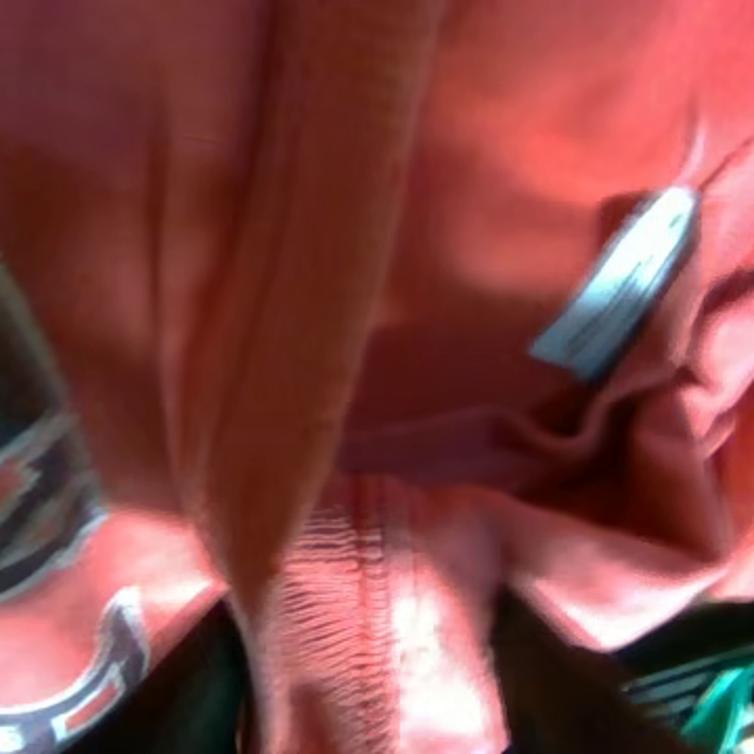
Taking the point where the gripper's fingers meet when closed as the origin, give the x, y, z location of the white tag in millimeters along the camera axes, x right, y down, z forward. (34, -39, 11)
